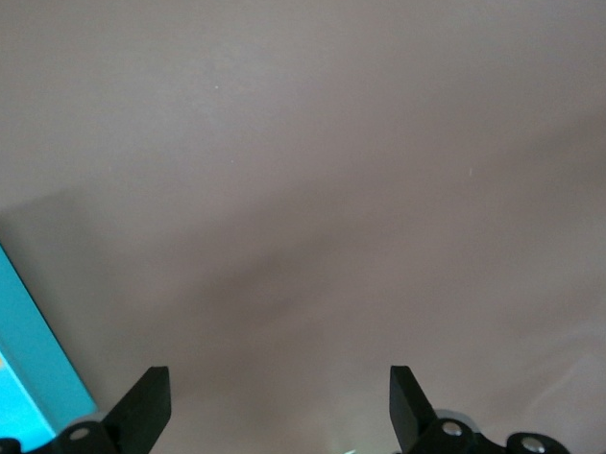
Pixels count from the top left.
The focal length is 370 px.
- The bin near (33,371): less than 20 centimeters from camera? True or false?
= False.
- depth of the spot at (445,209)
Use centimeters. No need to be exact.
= 55
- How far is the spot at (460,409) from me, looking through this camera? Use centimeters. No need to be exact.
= 65
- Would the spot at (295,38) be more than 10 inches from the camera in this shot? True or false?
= True.
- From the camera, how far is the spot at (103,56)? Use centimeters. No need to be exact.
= 43
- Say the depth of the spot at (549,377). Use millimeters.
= 675
